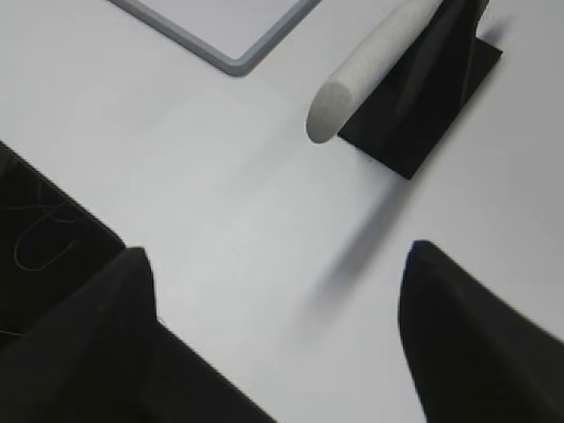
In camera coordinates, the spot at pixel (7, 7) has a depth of 44.0 cm.
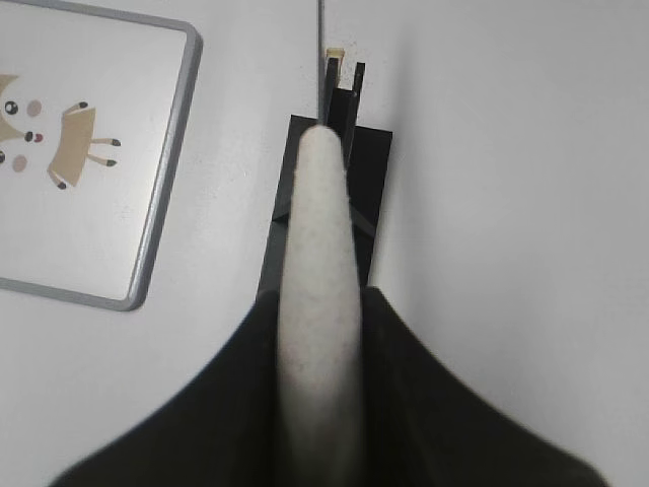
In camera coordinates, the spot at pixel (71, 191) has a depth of 37.1 cm.
